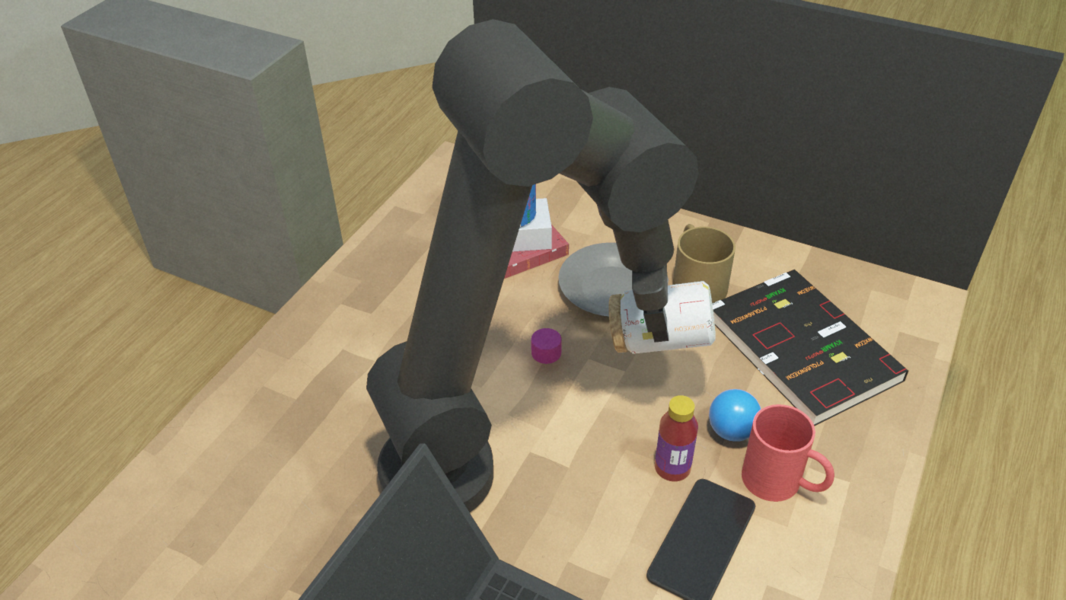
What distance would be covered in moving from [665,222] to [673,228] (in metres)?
0.488

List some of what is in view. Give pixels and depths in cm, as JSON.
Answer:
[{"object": "mug", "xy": [705, 250], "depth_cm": 144.8}, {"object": "jar", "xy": [681, 320], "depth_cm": 116.4}]

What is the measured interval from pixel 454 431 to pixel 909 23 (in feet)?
2.953

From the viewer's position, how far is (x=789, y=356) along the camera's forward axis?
4.314 ft

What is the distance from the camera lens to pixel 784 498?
1170mm

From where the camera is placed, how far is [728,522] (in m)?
1.142

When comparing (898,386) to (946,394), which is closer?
(898,386)

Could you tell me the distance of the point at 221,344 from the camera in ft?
8.777

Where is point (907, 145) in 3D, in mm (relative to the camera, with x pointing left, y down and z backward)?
(-585, -242, -1494)

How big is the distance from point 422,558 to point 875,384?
0.651 m

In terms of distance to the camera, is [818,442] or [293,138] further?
[293,138]

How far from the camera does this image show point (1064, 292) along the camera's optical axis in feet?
9.141

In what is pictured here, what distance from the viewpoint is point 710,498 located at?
1.167 metres

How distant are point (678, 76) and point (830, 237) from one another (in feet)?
1.276

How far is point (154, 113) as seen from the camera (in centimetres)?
240.4

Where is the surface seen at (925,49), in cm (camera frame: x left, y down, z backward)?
(-57.0, -36.3, -138.7)

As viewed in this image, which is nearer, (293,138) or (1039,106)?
(1039,106)

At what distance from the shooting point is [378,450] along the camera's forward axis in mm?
1236
